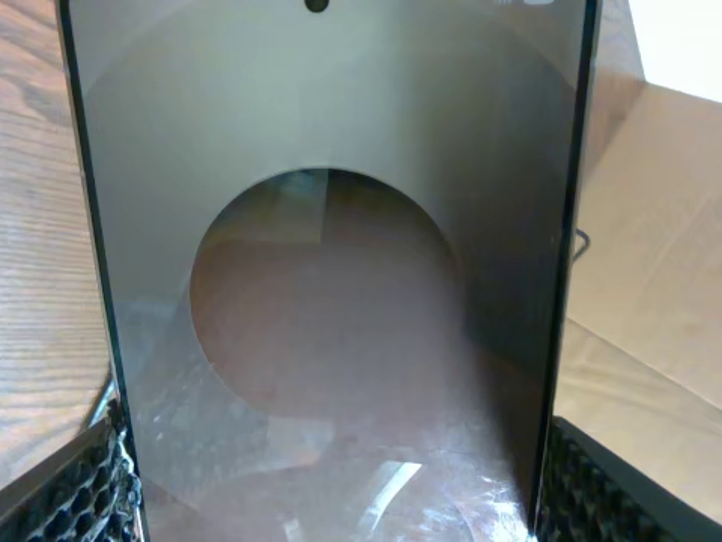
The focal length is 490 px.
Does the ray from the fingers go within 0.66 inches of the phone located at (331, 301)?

No

